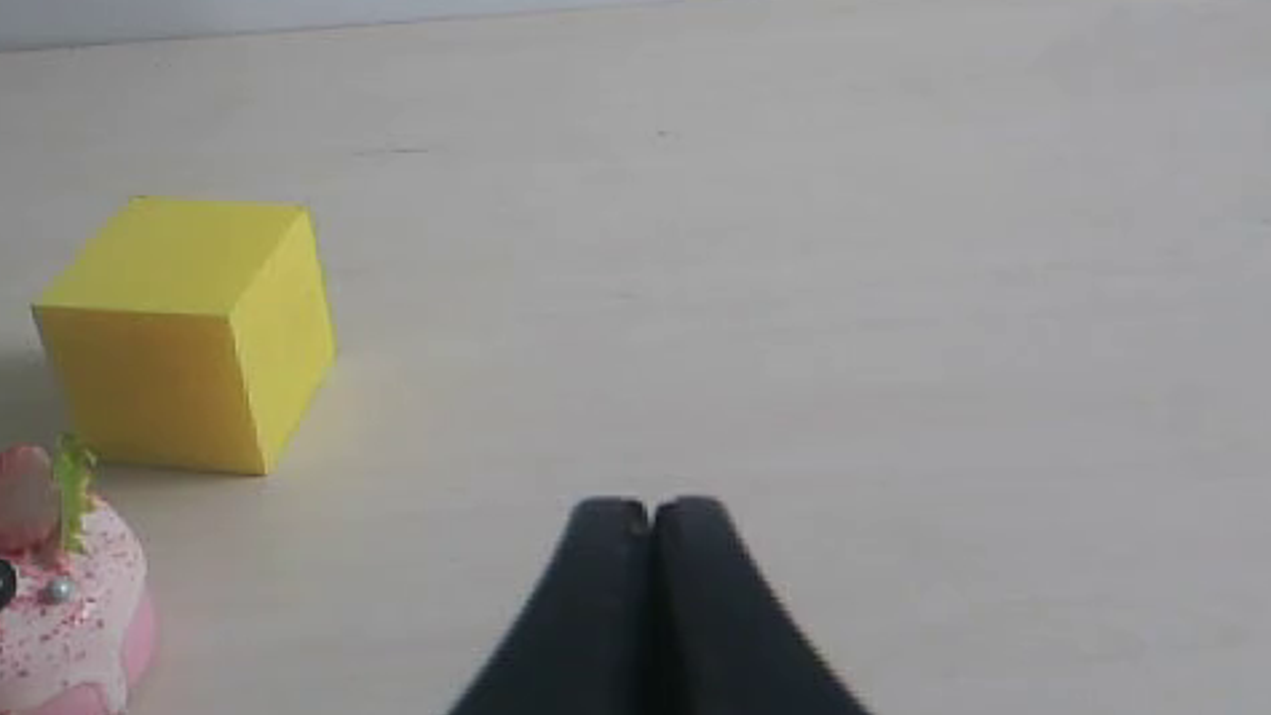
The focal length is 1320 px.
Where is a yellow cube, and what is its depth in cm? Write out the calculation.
Position in the image: (191, 330)
Edge pixels: (37, 327), (334, 342)
Size in the image = √((334 − 37)² + (342 − 327)²) = 297 px
Physical size ≈ 8.8 cm
Distance from the camera = focal length × physical size ÷ size in the image = 1320 × 8.8 ÷ 297 = 39.1 cm
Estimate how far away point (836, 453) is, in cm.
39.1
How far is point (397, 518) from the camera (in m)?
0.373
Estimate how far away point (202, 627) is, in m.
0.342
